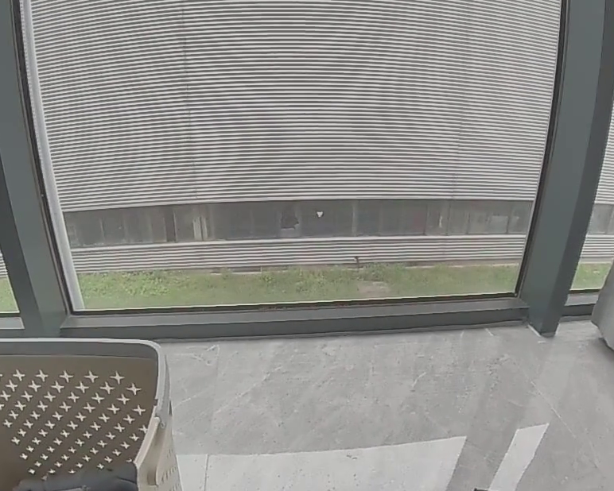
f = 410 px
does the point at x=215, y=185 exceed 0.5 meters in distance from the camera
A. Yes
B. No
A.
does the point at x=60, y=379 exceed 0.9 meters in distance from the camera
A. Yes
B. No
B.
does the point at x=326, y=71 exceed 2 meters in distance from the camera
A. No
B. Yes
A.
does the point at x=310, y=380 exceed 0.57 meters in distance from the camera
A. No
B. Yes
B.
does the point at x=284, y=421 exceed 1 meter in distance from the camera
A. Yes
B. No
B.
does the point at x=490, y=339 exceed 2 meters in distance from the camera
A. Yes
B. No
B.
